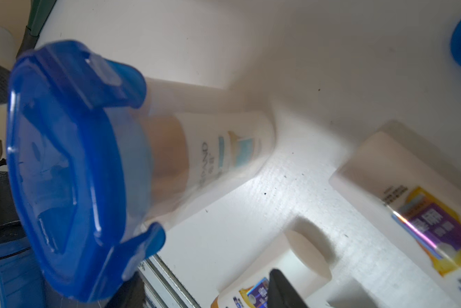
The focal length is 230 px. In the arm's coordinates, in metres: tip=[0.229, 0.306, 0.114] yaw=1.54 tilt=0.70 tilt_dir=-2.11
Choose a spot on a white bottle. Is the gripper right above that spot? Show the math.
White bottle: pixel (223, 149)
Going straight down, the gripper lands at: (284, 204)
Error right in the picture ≈ -0.008 m
Error up in the picture ≈ 0.048 m
Picture right, in the arm's axes = (cos(yaw), sin(yaw)) = (cos(1.54), sin(1.54)) = (0.031, 1.000)
Picture up, in the arm's axes = (-sin(yaw), cos(yaw)) = (-1.000, 0.031)
Move = error right × picture right + error up × picture up = -0.008 × (0.031, 1.000) + 0.048 × (-1.000, 0.031) = (-0.048, -0.007) m
New position = tip + move = (0.229, 0.306) + (-0.048, -0.007) = (0.181, 0.299) m
Length of the move = √((-0.048)² + (-0.007)²) = 0.049 m
Lined up (within 0.02 m)? 0.049 ≥ 0.02, so no
